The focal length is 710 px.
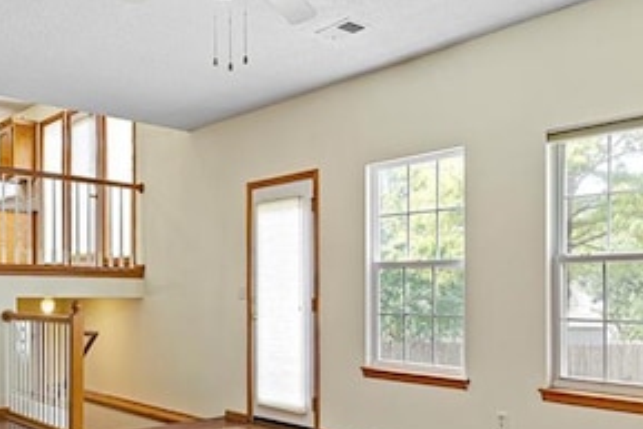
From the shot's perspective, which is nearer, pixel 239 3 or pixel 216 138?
pixel 239 3

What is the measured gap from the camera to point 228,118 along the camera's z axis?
6.72 meters

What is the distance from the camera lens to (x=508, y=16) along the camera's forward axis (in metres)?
4.18

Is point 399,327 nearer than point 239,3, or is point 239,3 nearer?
point 239,3

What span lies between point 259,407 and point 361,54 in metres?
3.13

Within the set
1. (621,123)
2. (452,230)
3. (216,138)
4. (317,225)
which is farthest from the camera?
(216,138)

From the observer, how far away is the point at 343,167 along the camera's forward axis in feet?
18.0

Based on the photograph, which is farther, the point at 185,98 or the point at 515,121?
the point at 185,98

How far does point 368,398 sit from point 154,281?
129 inches

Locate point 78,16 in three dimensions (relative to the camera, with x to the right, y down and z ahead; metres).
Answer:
(-1.37, -1.12, 4.25)

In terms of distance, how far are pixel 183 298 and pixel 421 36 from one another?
3796 millimetres

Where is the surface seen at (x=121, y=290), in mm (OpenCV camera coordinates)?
(-2080, 810, 7493)

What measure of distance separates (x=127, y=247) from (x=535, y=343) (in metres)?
5.00

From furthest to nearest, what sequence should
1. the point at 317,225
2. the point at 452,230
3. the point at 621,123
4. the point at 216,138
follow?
the point at 216,138 > the point at 317,225 > the point at 452,230 > the point at 621,123

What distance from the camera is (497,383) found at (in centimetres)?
422

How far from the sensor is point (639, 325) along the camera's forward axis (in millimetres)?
3673

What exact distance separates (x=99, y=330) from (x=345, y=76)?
185 inches

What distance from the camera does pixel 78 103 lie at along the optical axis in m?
6.15

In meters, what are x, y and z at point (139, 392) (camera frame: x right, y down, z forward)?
(-1.95, 1.93, 7.60)

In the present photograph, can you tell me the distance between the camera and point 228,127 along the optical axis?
6741 mm

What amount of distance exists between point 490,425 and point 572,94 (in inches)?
80.2

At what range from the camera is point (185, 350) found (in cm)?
700

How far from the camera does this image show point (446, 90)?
4.73 m
